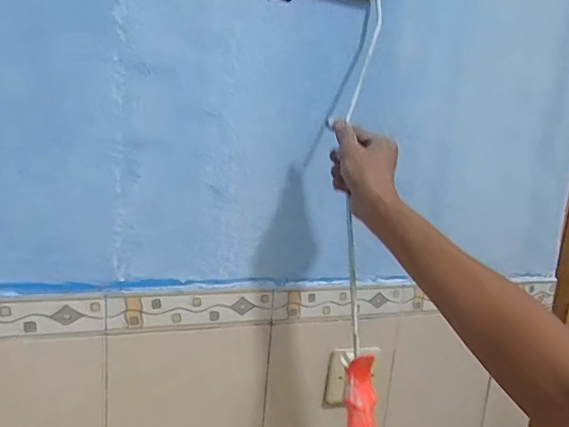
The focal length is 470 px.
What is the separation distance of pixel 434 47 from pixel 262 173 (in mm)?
289

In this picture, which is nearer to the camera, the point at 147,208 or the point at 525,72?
the point at 147,208

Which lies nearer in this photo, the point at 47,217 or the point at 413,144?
the point at 47,217

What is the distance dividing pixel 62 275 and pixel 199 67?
0.28m

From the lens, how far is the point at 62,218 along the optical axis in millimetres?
538

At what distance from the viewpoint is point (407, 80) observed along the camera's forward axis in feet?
2.07

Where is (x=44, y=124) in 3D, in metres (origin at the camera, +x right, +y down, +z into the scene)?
(-0.247, -0.091, 0.514)

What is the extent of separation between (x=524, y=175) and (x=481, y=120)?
0.12 metres

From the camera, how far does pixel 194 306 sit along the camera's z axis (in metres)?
0.58

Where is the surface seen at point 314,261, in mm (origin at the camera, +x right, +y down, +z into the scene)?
(42, 66, 631)

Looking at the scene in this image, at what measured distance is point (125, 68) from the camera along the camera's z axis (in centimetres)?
52.7

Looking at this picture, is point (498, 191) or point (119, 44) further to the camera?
point (498, 191)

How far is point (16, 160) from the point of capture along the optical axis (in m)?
0.52

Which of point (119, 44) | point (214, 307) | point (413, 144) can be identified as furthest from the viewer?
point (413, 144)

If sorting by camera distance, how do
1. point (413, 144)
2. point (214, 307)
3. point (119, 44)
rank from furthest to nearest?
point (413, 144)
point (214, 307)
point (119, 44)

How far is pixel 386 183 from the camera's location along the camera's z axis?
0.44 meters

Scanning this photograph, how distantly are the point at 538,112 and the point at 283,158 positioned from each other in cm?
40.0

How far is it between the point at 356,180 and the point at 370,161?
0.02m

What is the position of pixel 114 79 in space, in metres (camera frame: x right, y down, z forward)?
(-0.179, -0.142, 0.525)

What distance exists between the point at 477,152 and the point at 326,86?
254 millimetres

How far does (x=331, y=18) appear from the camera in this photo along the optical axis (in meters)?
0.58

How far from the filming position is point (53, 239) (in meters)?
0.54

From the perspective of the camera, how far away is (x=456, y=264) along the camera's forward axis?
1.317 ft
